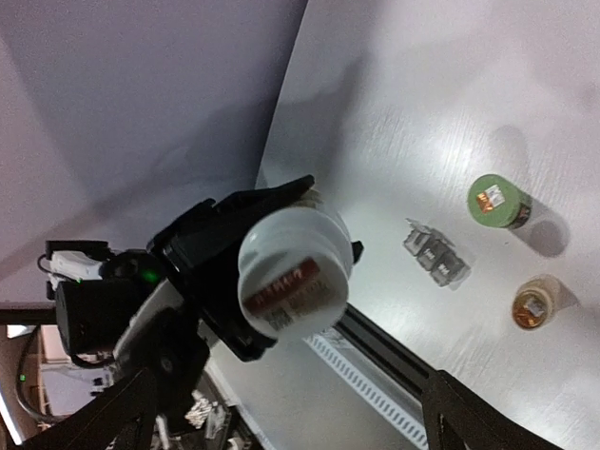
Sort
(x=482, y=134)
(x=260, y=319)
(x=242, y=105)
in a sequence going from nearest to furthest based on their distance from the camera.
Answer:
(x=260, y=319)
(x=482, y=134)
(x=242, y=105)

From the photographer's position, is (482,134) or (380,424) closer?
(482,134)

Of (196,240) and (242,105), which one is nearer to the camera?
(196,240)

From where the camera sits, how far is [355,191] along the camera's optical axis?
52.9cm

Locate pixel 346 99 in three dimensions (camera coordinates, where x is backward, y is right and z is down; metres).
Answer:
(-0.550, 0.084, -0.224)

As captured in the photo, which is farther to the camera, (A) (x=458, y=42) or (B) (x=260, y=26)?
(B) (x=260, y=26)

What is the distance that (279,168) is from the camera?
0.686 m

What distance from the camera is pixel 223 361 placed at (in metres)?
0.828

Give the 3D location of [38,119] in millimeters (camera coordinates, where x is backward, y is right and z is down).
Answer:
(-469, -509, -208)

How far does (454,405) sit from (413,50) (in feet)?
1.680

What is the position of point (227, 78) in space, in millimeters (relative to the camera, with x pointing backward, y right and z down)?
(-691, -166, -340)

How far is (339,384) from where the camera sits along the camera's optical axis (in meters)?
0.522

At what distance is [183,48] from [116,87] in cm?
16.7

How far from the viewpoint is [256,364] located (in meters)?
0.710

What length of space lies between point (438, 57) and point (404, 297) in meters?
0.359

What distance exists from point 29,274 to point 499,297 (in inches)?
35.01

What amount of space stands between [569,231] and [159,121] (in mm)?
742

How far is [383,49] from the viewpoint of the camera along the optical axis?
0.488 metres

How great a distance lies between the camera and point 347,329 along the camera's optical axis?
521 millimetres

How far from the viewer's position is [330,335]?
1.801 feet

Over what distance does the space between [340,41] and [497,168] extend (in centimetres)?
39.3

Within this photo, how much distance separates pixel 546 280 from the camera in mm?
300

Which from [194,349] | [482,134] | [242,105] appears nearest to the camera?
[194,349]
